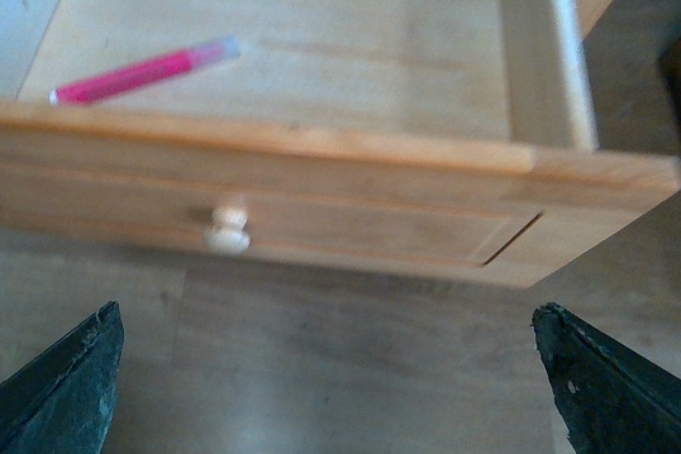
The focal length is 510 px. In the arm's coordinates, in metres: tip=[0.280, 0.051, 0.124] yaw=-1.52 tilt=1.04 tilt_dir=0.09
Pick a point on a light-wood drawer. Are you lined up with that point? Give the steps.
Light-wood drawer: pixel (399, 123)
Spot straight below the gripper: (307, 451)
Gap right in the image ≈ 0.060 m
Gap up in the image ≈ 0.177 m
Image right, in the arm's axes = (cos(yaw), sin(yaw)) = (cos(-1.52), sin(-1.52)) = (0.051, -0.999)
Image up, in the arm's axes = (-sin(yaw), cos(yaw)) = (0.999, 0.051)
Move = gap right × image right + gap up × image up = 0.060 × (0.051, -0.999) + 0.177 × (0.999, 0.051) = (0.180, -0.051) m
Target = tip + move = (0.280, 0.051) + (0.180, -0.051) = (0.460, 0.000) m
Length of the move = √(0.180² + (-0.051)²) = 0.187 m
Lined up (within 0.02 m)? 0.187 ≥ 0.02, so no
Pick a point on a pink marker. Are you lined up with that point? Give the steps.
Pink marker: pixel (113, 82)
Spot straight below the gripper: (307, 451)
Gap right in the image ≈ -0.130 m
Gap up in the image ≈ 0.206 m
Image right, in the arm's axes = (cos(yaw), sin(yaw)) = (cos(-1.52), sin(-1.52)) = (0.051, -0.999)
Image up, in the arm's axes = (-sin(yaw), cos(yaw)) = (0.999, 0.051)
Move = gap right × image right + gap up × image up = -0.130 × (0.051, -0.999) + 0.206 × (0.999, 0.051) = (0.199, 0.140) m
Target = tip + move = (0.280, 0.051) + (0.199, 0.140) = (0.479, 0.191) m
Length of the move = √(0.199² + 0.140²) = 0.243 m
Lined up (within 0.02 m)? 0.243 ≥ 0.02, so no
